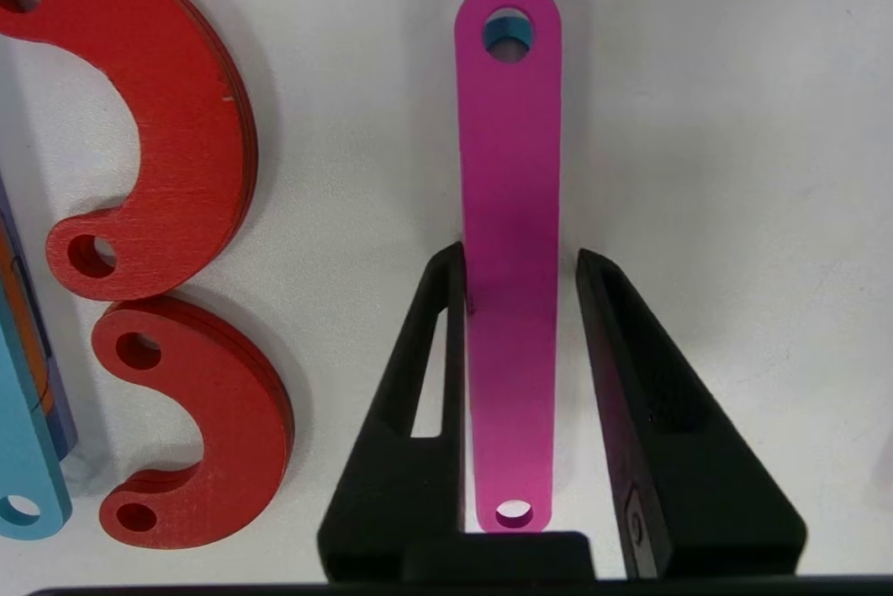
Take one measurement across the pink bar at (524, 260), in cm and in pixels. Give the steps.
Physical span ≈ 1.9 cm
Edge pixels: (466, 260), (557, 260)
Span in the image = 557 - 466 = 91 px
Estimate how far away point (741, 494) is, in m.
0.07
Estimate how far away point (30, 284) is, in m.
0.12
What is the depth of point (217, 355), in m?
0.12
